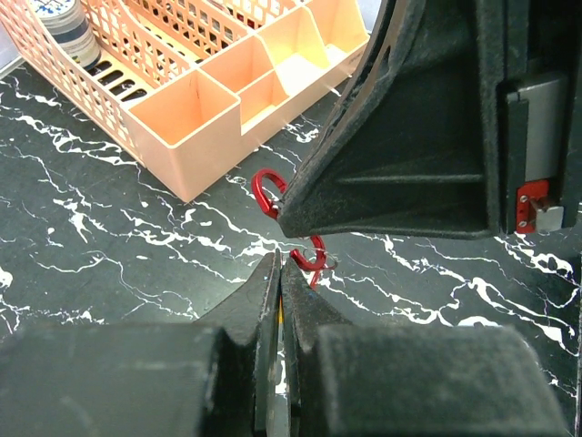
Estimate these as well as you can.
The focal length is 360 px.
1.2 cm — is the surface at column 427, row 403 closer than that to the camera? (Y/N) N
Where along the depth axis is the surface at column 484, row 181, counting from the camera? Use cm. Roughly 10.4 cm.
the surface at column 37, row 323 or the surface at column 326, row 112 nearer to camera The surface at column 37, row 323 is closer to the camera.
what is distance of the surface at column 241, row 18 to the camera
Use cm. 49.4 cm, roughly.
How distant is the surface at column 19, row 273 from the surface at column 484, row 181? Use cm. About 37.5 cm.
